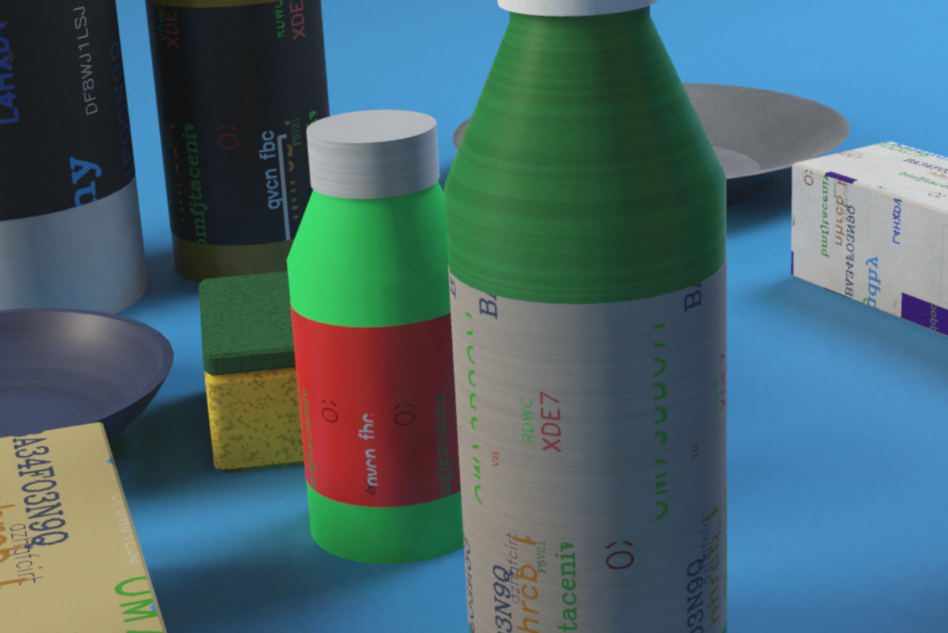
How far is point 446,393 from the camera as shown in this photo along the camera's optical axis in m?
0.432

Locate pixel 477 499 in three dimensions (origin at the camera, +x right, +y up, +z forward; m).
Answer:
(0.001, -0.036, 0.362)

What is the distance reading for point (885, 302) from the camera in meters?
0.581

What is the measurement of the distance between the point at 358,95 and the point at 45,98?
32.6 centimetres

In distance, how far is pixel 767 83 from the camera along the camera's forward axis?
877mm

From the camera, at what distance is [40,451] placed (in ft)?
1.366

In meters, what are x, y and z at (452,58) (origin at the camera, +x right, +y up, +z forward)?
(-0.011, 0.134, 0.963)

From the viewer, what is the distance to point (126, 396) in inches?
20.65

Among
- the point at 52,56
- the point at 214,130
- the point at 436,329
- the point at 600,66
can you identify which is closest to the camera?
the point at 600,66

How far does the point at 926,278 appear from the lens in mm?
562

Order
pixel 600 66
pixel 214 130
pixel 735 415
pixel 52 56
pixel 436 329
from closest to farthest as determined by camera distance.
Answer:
pixel 600 66 → pixel 436 329 → pixel 735 415 → pixel 52 56 → pixel 214 130

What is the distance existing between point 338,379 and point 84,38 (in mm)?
210

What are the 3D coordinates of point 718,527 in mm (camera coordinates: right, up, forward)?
(48, -41, 365)

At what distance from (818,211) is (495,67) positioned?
0.279 meters

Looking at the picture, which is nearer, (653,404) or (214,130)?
(653,404)

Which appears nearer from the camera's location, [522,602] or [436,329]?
[522,602]

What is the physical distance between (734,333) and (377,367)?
0.181m

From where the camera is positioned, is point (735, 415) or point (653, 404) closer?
point (653, 404)

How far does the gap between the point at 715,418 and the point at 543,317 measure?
4.3 centimetres

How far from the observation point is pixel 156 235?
0.698 meters

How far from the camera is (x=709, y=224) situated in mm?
341

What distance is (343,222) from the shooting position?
0.420m

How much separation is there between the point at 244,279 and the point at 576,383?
21.6 cm
